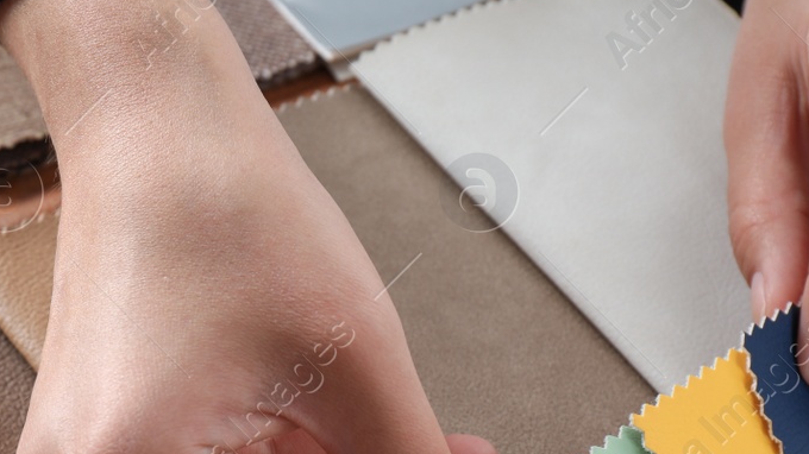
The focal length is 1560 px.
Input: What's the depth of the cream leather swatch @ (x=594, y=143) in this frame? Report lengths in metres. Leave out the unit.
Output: 0.393
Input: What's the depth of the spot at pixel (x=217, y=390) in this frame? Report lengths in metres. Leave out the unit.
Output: 0.275
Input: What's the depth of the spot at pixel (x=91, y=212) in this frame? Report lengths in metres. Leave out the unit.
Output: 0.294
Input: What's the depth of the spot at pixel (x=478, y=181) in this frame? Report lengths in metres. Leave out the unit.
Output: 0.386
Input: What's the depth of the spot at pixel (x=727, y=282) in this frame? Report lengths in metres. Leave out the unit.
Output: 0.369
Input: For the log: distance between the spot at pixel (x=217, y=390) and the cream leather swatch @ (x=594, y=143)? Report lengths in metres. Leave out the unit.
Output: 0.164
